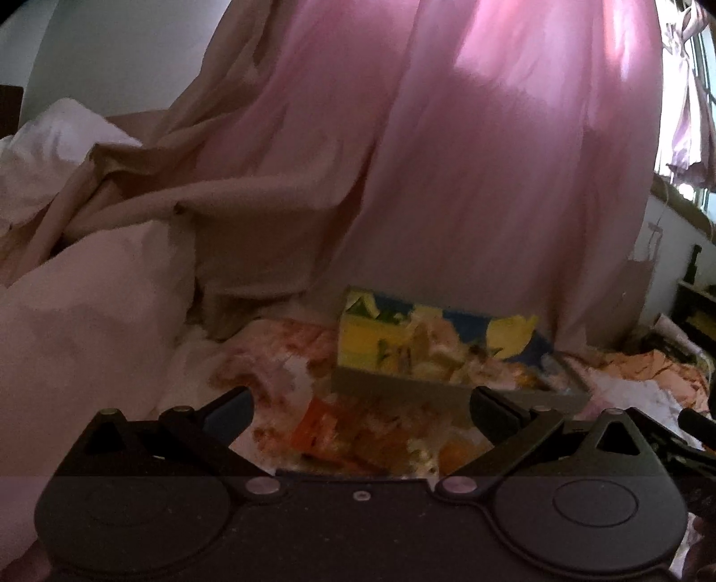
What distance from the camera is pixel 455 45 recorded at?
0.51 meters

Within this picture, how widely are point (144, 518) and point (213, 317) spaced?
421 mm

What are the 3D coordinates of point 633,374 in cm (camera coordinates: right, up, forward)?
(66.0, -16.0, 60.3)

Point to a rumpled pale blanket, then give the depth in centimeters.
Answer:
(81, 314), 18.3 centimeters

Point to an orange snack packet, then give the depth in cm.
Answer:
[320,430], 32.0 cm

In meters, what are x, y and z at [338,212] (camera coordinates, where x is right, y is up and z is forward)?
(-0.035, 0.146, 0.494)

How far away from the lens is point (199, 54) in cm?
53.1

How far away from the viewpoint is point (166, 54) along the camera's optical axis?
1.697ft

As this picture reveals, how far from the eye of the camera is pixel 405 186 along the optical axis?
0.59 m

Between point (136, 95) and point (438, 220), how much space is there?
2.512 ft

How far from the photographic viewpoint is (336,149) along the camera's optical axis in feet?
1.55

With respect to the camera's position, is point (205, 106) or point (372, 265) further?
point (372, 265)

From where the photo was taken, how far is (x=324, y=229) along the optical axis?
0.49 m

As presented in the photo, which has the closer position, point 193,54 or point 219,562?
point 219,562

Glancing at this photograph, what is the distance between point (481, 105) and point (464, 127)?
0.209 feet

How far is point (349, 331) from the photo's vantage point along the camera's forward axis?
46.3cm

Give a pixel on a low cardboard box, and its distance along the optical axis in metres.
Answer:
(394, 383), 0.329 metres

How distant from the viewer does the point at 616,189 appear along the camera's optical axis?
1.900 feet

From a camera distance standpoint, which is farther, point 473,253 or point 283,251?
point 473,253

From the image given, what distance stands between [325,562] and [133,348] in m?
0.28
